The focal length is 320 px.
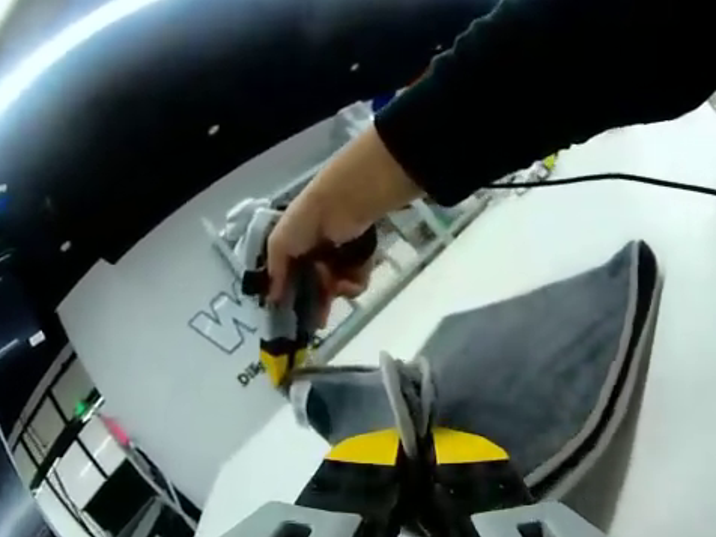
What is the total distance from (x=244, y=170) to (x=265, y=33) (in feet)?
4.779

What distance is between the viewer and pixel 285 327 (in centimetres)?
32.3

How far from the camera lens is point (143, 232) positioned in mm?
2516

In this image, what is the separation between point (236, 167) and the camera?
3015mm

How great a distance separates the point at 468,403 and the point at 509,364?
47 millimetres

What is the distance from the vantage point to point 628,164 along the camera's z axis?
1.350 feet

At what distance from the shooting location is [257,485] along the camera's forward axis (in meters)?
0.483

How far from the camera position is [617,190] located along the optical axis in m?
0.370

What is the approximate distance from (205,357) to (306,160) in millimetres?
2202

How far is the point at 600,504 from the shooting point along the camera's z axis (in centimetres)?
8.6

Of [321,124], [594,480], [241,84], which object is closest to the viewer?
[594,480]

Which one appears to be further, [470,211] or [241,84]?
[470,211]

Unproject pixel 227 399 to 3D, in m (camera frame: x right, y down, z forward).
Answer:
(-1.128, 1.059, 2.364)

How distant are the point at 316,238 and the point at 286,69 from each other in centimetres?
283.5

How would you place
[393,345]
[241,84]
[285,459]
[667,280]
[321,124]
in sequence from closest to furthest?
[667,280] → [285,459] → [393,345] → [241,84] → [321,124]

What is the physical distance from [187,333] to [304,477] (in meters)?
2.495

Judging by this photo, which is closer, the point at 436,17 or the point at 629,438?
the point at 629,438

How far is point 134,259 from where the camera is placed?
95.64 inches

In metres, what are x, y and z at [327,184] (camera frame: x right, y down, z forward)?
(-0.027, -0.069, 0.256)

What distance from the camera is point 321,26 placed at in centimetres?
220.6

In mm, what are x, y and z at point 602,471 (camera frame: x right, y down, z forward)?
(122, 105, 102)

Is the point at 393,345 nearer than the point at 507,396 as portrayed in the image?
No

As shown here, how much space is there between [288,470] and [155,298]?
8.469 feet
